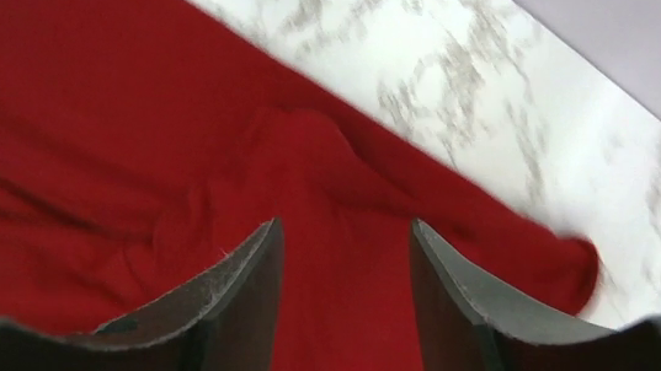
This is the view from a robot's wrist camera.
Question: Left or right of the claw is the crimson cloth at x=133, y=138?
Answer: left

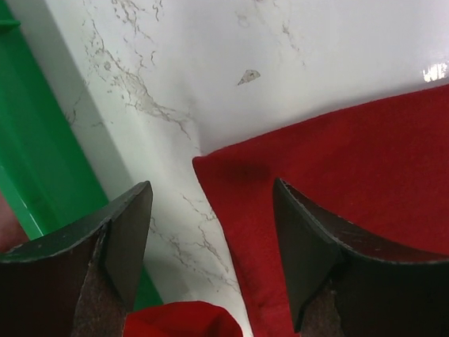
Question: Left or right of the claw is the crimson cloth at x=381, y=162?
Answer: right

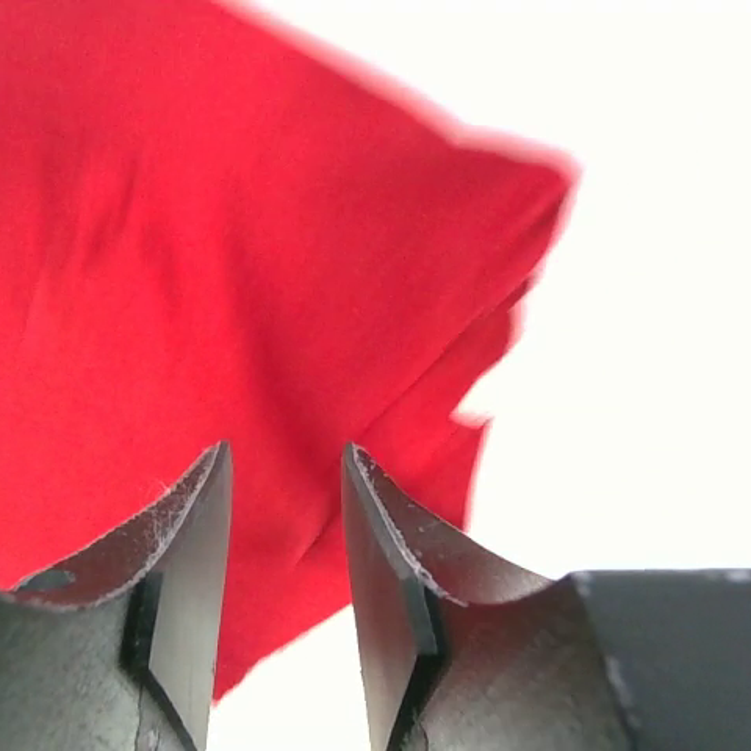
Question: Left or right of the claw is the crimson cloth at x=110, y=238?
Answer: left

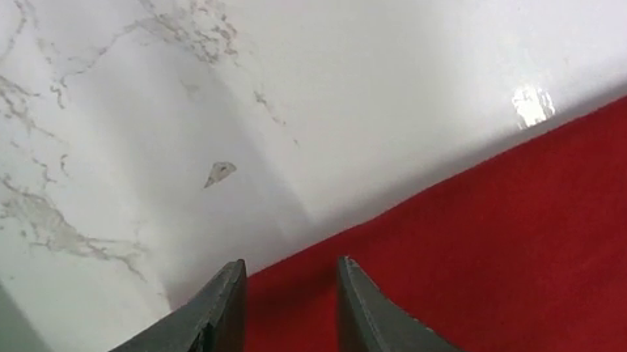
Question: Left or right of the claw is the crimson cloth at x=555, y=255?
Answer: right

